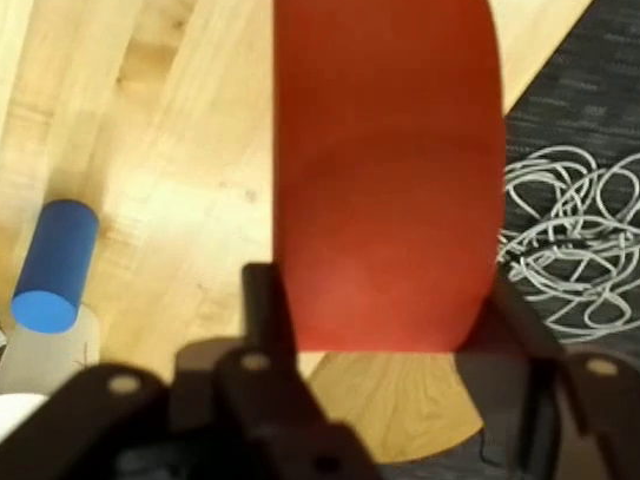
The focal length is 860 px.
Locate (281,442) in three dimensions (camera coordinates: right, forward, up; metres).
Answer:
(-0.005, 0.099, -0.023)

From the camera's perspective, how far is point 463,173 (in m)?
0.152

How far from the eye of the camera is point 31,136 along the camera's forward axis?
1.607ft

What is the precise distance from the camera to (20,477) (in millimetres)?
96

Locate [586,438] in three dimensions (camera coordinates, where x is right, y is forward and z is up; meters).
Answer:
(0.033, 0.114, -0.025)

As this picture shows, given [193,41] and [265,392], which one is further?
[193,41]

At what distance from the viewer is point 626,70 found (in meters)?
1.757

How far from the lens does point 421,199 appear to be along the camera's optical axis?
0.152 metres

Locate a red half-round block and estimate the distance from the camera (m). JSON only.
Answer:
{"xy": [387, 145], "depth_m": 0.151}

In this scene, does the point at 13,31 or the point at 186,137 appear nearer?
the point at 13,31

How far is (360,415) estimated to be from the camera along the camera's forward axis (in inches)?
49.78

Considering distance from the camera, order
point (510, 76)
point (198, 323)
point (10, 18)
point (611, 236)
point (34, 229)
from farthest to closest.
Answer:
point (611, 236) → point (198, 323) → point (34, 229) → point (510, 76) → point (10, 18)

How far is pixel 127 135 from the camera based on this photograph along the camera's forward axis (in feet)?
1.616

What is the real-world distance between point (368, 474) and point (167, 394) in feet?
0.126

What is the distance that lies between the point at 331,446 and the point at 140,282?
496mm

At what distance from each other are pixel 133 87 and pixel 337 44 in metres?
0.335

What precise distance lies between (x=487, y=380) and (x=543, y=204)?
190.2 centimetres

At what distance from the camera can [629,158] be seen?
6.308 feet
